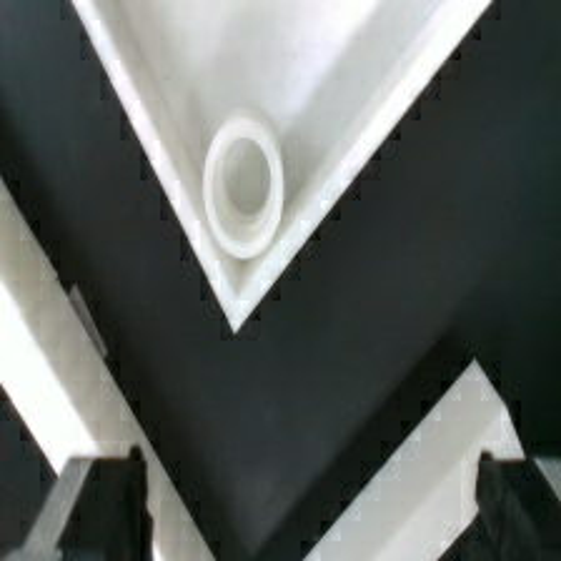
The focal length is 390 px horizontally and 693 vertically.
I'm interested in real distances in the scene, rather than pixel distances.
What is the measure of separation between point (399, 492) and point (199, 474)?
105 millimetres

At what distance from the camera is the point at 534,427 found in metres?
0.21

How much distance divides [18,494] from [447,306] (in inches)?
9.23

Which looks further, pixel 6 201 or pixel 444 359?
pixel 444 359

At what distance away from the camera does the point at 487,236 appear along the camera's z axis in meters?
0.20

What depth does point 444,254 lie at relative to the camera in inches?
7.76

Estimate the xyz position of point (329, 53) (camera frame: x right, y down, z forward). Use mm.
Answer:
(20, -57, 179)

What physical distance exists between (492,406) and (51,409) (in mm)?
200

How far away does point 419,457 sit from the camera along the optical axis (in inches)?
7.91

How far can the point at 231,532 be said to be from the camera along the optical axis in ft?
0.72

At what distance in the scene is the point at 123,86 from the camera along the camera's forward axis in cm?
15.1

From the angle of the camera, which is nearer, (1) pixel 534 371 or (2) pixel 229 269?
(2) pixel 229 269

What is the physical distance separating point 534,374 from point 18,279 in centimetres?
25.3

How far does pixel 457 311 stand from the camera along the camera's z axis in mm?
203

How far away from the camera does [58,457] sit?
0.18 metres

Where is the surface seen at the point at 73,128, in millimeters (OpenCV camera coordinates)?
(-96, -38, 181)
